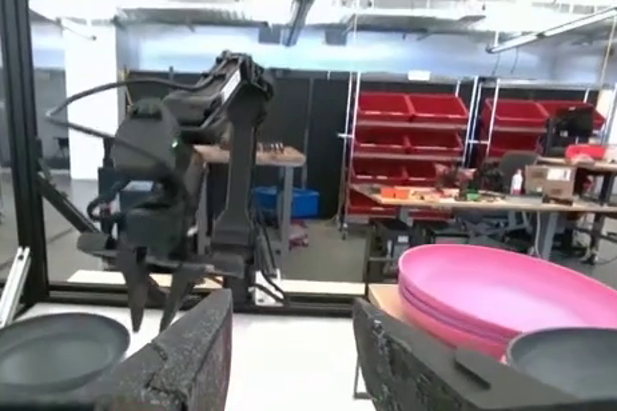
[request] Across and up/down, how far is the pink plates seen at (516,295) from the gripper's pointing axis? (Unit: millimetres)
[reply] The sideways and vertical offset from the gripper's axis to the pink plates seen at (516,295) is 267 millimetres to the right and 161 millimetres down.
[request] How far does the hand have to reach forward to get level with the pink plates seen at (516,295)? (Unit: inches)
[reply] The pink plates seen at (516,295) is 11.6 inches ahead.
